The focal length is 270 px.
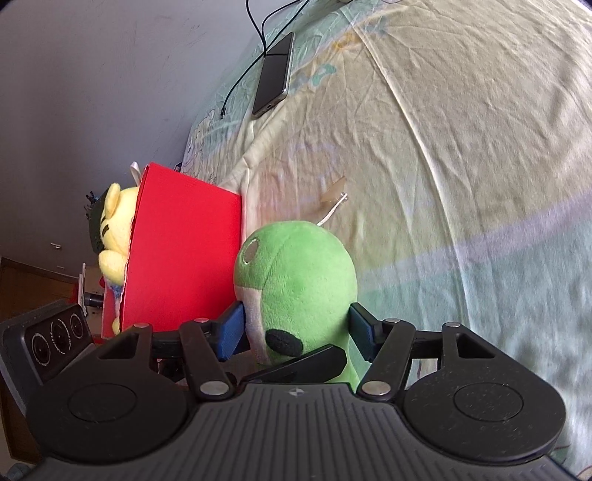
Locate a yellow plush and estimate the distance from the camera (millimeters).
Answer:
(115,229), 221 millimeters

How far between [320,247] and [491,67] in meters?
0.18

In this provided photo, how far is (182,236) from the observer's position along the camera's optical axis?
0.860 ft

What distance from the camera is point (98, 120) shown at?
59.3cm

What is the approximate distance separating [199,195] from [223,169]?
0.13 metres

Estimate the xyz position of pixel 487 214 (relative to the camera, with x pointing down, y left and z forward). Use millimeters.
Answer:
(-14, -106, 127)

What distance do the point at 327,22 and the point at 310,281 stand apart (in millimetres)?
375

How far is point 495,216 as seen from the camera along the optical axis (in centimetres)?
12.3

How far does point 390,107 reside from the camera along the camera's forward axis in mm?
195

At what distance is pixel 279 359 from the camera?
11.9 cm

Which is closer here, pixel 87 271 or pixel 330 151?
pixel 330 151

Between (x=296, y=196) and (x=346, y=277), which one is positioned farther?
(x=296, y=196)

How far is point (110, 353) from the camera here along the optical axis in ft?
0.21

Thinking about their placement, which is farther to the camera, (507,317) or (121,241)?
(121,241)

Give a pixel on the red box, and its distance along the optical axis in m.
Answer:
(181, 252), 0.257 m

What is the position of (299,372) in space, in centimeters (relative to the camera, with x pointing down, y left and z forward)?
(5.7, 0.0, 10.9)

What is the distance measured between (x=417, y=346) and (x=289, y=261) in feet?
0.22

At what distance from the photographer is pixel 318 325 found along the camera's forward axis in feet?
0.39

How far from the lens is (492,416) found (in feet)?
0.12
